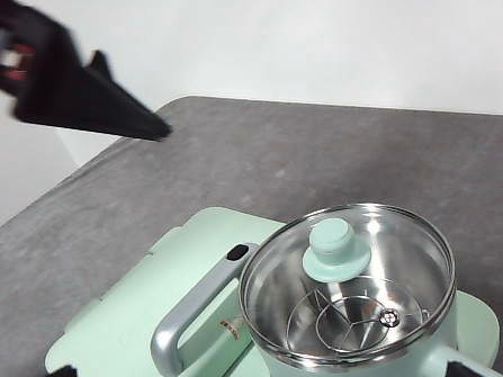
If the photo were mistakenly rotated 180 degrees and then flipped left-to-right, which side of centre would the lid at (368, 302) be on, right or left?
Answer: Right.
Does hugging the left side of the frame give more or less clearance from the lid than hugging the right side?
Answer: More.
